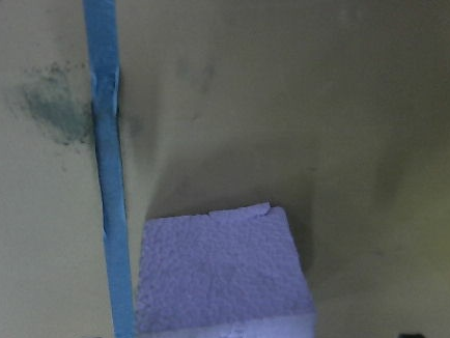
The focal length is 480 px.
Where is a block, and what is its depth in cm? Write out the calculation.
Location: (225, 308)
Edges: (137, 313), (314, 313)
Apparent size = 314 - 137 = 177 px
True size ≈ 5.5 cm
Distance from the camera = focal length · true size / apparent size = 480 · 5.5 / 177 = 14.9 cm
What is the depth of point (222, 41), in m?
0.160
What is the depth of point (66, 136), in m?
0.175
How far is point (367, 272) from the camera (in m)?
0.217
